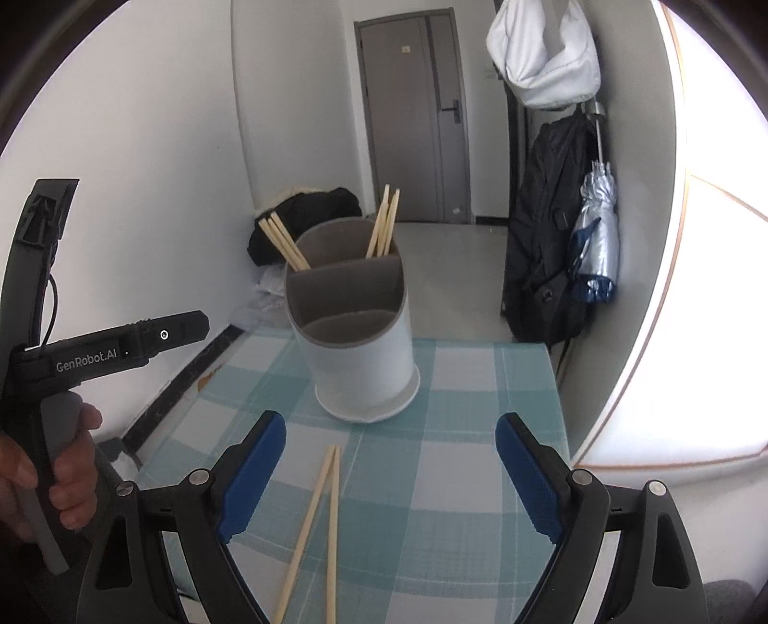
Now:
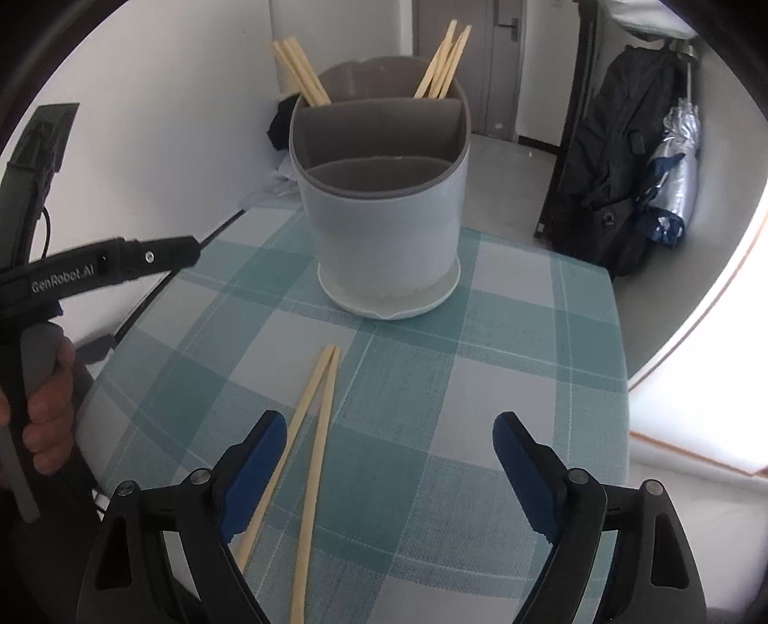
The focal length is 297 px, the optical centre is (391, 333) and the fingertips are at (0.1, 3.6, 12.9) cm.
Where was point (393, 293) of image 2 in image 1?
[372, 403]
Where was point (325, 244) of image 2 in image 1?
[320, 376]
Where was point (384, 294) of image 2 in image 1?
[366, 405]
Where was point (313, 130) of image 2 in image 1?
[300, 290]
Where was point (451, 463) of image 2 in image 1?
[428, 512]
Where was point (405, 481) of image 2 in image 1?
[397, 528]
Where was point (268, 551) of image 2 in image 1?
[305, 587]
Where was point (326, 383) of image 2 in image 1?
[333, 471]
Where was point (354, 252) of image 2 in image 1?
[341, 382]
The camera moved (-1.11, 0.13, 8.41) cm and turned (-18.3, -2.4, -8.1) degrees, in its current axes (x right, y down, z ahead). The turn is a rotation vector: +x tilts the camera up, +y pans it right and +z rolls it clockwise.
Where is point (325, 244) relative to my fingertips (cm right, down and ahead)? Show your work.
Match in image 1: (320, 376)
Lens distortion: too large to triangulate
Estimated depth ≈ 17.7 cm
Right of the camera ≈ -4.2 cm
Down from the camera ≈ -5.6 cm
From the fingertips = (right, down, depth) - fingertips = (-4.2, -5.6, 17.7) - (0.1, 3.6, 12.9) = (-4.3, -9.2, 4.8) cm
Between the fingers? no
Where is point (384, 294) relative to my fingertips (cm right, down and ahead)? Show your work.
Match in image 1: (366, 405)
Lens distortion: too large to triangulate
Estimated depth ≈ 19.5 cm
Right of the camera = (x - centre x) × depth / focal length = (384 - 391) × 19.5 / 297 = -0.5 cm
Down from the camera = (y - centre y) × depth / focal length = (294 - 333) × 19.5 / 297 = -2.6 cm
From the fingertips = (right, down, depth) - fingertips = (-0.5, -2.6, 19.5) - (0.1, 3.6, 12.9) = (-0.6, -6.2, 6.6) cm
Between the fingers? no
